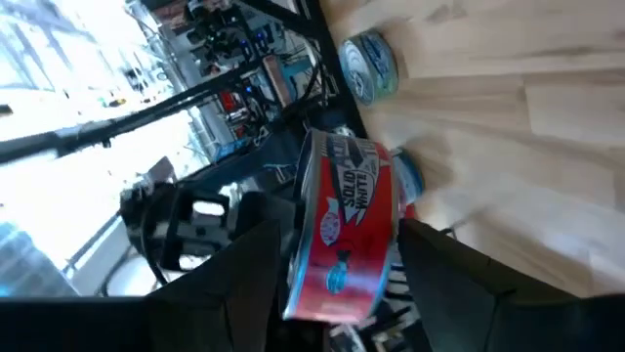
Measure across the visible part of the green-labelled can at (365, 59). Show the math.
Actual span: about 7.6 cm
Edges: (355, 35), (382, 97)
Apparent span = sqrt((382 - 355)^2 + (97 - 35)^2) = 68 px
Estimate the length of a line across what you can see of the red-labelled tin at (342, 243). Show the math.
Actual span: about 7.4 cm
Edges: (335, 322), (353, 138)
Apparent span = sqrt((353 - 335)^2 + (322 - 138)^2) = 185 px
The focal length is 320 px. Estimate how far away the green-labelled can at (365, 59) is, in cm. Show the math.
Depth = focal length * actual span / apparent span = 320 * 7.6 / 68 = 35.8 cm
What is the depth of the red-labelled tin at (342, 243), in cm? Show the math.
Depth = focal length * actual span / apparent span = 320 * 7.4 / 185 = 12.8 cm
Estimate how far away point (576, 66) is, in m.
0.17
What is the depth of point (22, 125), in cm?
284.2
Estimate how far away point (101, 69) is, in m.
3.65
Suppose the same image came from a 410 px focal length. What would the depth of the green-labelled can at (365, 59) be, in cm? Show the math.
Depth = focal length * actual span / apparent span = 410 * 7.6 / 68 = 45.8 cm
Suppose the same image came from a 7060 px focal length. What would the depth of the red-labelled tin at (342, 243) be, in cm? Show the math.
Depth = focal length * actual span / apparent span = 7060 * 7.4 / 185 = 282.4 cm
